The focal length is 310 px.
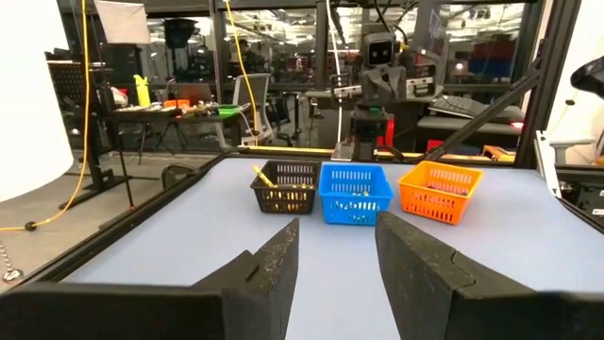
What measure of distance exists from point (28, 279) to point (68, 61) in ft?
7.27

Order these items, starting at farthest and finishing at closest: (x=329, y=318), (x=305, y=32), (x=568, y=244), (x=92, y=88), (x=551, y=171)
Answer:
(x=305, y=32) → (x=92, y=88) → (x=551, y=171) → (x=568, y=244) → (x=329, y=318)

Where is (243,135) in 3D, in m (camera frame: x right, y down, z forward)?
(-0.486, -0.295, 2.404)

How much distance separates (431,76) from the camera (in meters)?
0.53

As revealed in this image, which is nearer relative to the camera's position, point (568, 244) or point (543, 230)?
point (568, 244)

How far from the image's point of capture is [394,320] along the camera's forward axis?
0.30 metres

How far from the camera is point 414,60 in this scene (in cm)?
53.8

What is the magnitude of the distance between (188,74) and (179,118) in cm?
180.0

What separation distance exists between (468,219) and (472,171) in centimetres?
11.0

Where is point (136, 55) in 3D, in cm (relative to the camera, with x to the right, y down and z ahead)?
(-194.5, -136.0, 349.8)

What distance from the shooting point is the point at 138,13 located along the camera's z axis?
292.3 centimetres

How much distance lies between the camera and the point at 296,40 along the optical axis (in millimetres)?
3368

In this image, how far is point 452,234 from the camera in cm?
46.1

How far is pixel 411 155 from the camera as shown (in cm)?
82.8

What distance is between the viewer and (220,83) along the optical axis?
3476 millimetres

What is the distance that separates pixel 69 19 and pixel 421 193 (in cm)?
370.8

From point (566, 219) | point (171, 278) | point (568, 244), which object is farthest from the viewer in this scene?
point (566, 219)

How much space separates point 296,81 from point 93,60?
6.361 feet

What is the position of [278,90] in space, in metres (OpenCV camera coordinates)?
(-0.299, -0.952, 3.513)

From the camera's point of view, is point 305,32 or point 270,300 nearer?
point 270,300

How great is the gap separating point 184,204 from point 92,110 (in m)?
2.03

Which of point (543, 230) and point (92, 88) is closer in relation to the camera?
point (543, 230)

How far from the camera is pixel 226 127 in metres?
2.41
